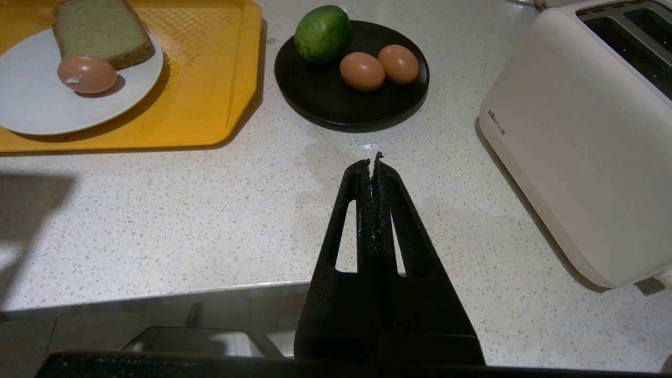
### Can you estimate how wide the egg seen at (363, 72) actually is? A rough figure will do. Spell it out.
two inches

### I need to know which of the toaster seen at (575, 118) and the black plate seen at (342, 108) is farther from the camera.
the black plate

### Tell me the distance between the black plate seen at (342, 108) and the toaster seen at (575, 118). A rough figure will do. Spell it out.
ten inches

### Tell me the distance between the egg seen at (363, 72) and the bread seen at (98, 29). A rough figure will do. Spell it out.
fourteen inches

